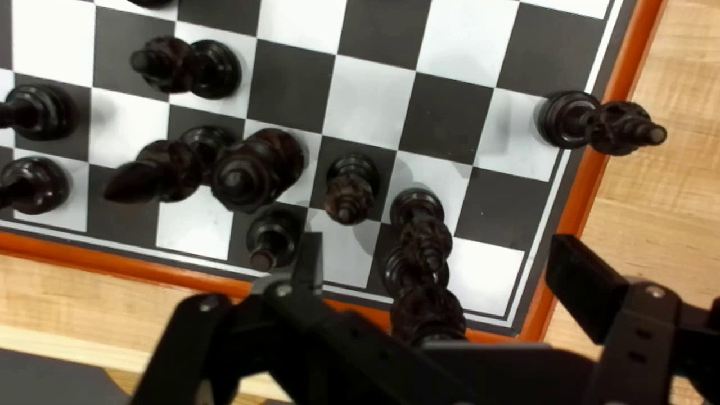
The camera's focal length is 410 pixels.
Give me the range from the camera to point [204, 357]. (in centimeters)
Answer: Approx. 8.8 centimeters
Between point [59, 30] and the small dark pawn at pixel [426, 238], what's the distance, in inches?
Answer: Approx. 8.0 inches
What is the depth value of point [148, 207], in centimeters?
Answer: Approx. 22.4 centimeters
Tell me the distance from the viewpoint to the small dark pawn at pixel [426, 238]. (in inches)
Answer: Approx. 6.9 inches
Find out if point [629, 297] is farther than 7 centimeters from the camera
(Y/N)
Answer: Y
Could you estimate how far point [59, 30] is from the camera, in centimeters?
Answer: Approx. 20.2 centimeters
